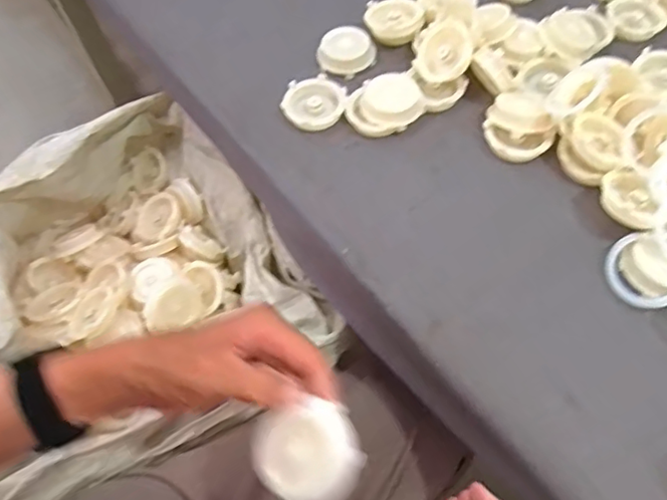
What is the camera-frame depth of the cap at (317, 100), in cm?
54.6
